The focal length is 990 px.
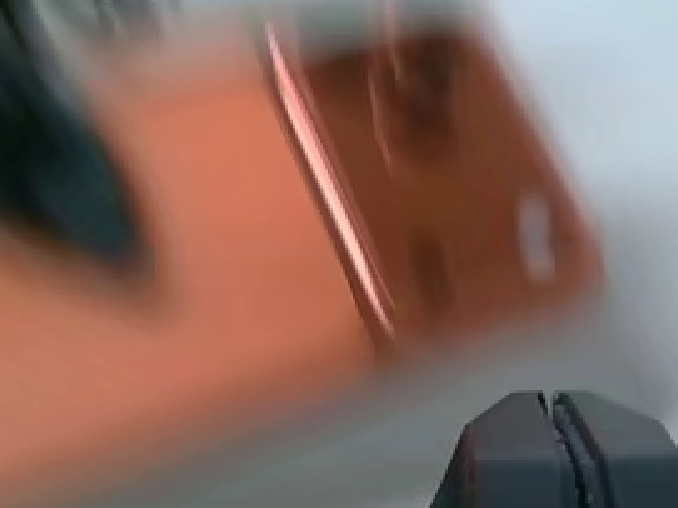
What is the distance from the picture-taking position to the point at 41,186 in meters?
0.176

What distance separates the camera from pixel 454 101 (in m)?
0.189

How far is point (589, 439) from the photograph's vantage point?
7.6 cm

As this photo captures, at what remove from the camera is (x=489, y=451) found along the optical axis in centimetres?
7.3

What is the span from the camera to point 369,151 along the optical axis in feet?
0.608

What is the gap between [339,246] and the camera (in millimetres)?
178

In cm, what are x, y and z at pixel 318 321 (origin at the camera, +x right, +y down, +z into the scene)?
(-0.3, 1.2, 17.2)

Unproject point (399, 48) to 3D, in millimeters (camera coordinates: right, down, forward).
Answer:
(12, -39, 194)

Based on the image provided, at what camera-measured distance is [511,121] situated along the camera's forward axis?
0.614 feet

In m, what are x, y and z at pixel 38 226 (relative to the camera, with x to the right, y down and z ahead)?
(-0.050, -0.004, 0.176)

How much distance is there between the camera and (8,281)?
0.580 ft

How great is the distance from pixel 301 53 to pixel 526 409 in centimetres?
12.3

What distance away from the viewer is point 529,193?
18.0 centimetres
